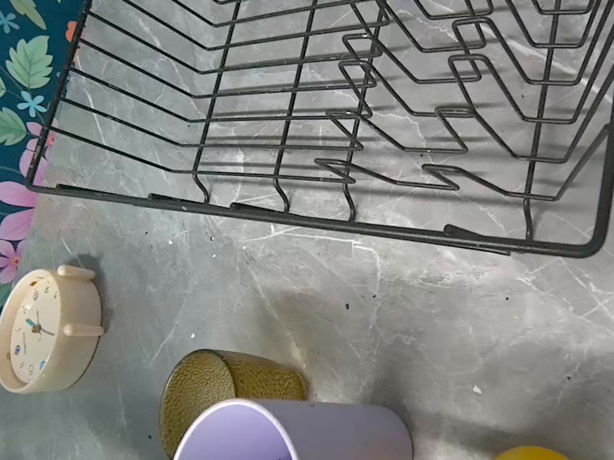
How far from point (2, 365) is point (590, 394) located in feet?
2.002

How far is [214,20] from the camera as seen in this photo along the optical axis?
564 millimetres

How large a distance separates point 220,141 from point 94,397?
0.287 meters

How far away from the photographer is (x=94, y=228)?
613 mm

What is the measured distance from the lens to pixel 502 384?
25.2cm

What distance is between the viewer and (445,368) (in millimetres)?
280

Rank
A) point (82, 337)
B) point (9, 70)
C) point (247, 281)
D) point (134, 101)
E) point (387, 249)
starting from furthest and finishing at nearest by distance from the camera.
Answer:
point (9, 70) → point (134, 101) → point (82, 337) → point (247, 281) → point (387, 249)

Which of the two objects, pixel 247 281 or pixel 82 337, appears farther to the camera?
pixel 82 337

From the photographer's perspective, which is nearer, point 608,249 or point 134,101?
point 608,249

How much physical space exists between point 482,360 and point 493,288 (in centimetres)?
4.7

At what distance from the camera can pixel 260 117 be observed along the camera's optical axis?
0.467 meters

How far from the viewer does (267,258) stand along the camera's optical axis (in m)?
0.417

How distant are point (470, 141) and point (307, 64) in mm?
198

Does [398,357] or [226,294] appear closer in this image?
[398,357]

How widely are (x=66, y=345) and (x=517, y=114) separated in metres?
0.494

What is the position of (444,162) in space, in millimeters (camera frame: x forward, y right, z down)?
(319, 106, -50)

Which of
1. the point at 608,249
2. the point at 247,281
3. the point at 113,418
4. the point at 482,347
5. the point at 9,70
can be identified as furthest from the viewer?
the point at 9,70

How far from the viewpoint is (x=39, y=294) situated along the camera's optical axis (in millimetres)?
591

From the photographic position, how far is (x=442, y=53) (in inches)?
13.51

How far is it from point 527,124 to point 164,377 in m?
0.402

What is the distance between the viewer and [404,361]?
0.302 meters

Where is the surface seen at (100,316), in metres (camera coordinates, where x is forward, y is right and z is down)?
(0.557, -0.213, 0.091)

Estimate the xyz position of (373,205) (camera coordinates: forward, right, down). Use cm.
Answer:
(35.3, 5.6, -2.0)
